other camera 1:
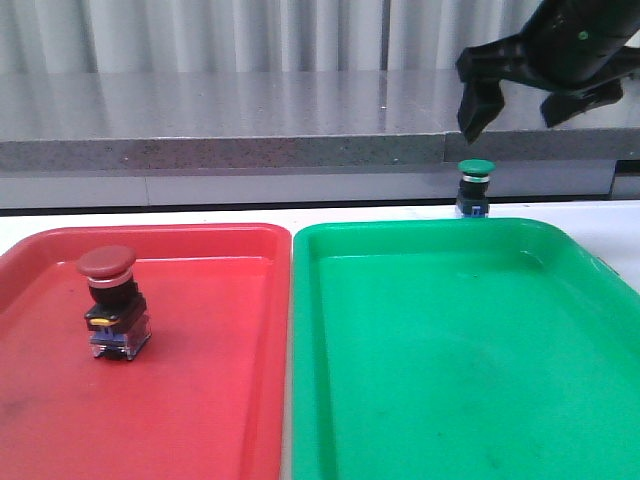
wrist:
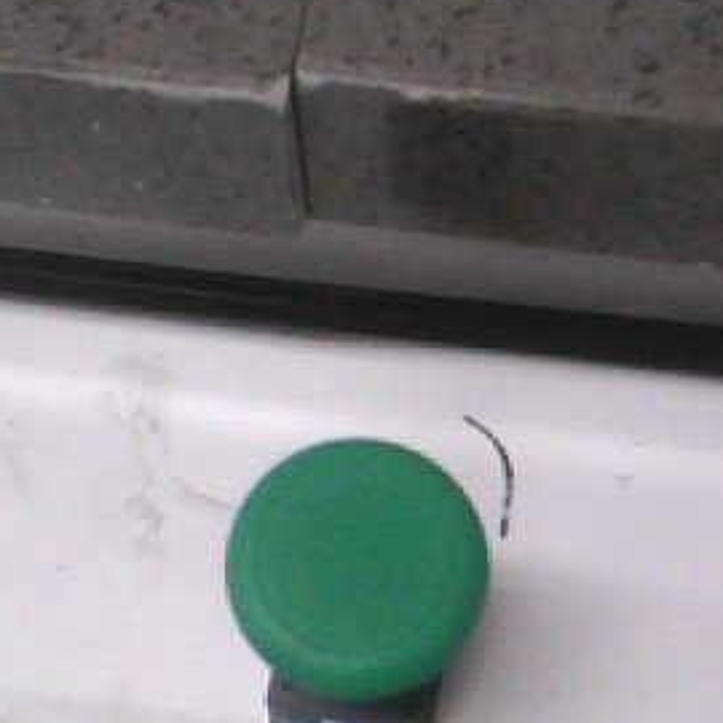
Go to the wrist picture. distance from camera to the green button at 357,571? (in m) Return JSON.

{"result_m": 0.187}

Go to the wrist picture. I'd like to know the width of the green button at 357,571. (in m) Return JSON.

{"result_m": 0.038}

